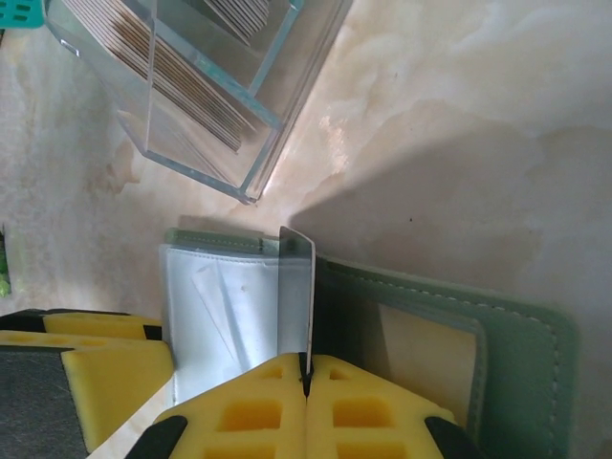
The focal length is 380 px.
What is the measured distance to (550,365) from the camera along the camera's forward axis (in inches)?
2.96

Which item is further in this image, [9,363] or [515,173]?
[9,363]

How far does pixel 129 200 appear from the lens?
0.213m

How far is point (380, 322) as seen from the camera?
0.332ft

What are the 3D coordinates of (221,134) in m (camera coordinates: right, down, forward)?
(-0.028, -0.032, 0.123)

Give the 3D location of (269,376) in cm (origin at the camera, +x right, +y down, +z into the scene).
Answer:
(-0.8, 3.0, 7.9)

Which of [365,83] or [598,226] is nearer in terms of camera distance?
[598,226]

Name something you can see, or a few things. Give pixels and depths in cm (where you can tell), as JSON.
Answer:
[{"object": "clear box", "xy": [258, 172]}, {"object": "card holder", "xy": [515, 344], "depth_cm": 7.9}, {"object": "credit card", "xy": [297, 287], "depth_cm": 10.6}]

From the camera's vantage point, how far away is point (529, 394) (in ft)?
0.254

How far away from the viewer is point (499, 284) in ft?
0.284

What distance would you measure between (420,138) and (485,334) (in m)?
0.050

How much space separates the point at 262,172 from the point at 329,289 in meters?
0.050

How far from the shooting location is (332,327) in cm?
11.2

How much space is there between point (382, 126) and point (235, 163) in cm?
5.6

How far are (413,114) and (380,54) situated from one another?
0.066 ft

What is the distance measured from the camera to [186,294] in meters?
0.152

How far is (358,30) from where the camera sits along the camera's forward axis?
0.106 metres

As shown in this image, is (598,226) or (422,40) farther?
(422,40)
